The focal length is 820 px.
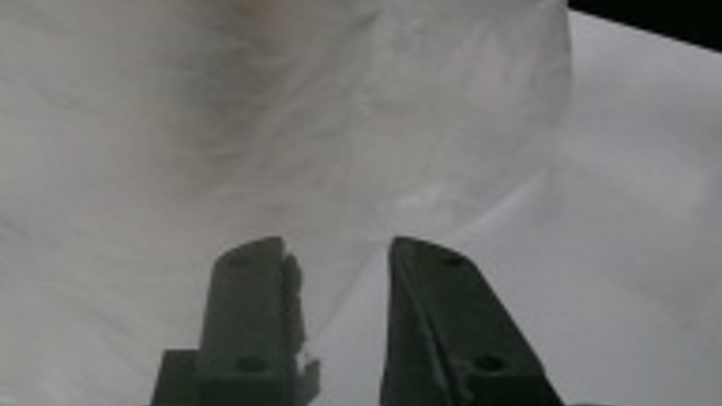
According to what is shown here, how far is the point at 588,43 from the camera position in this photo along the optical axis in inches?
22.52

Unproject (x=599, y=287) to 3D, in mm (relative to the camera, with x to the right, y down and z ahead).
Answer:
(91, 34, 330)

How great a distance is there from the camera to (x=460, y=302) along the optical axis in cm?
9.0

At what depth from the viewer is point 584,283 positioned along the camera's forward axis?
0.329 m

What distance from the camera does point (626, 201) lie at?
1.292ft

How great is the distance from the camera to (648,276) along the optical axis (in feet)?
1.126

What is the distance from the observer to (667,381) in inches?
11.35

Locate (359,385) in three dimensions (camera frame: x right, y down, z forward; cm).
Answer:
(-0.1, 5.8, 25.7)

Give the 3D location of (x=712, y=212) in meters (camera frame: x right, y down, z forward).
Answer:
(0.160, 0.005, 0.399)

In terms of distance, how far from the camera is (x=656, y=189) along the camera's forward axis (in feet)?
1.341

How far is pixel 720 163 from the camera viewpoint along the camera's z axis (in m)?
0.446

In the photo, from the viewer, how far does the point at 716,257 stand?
0.364m

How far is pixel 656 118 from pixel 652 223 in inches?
4.81

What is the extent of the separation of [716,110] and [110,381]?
41.3 cm
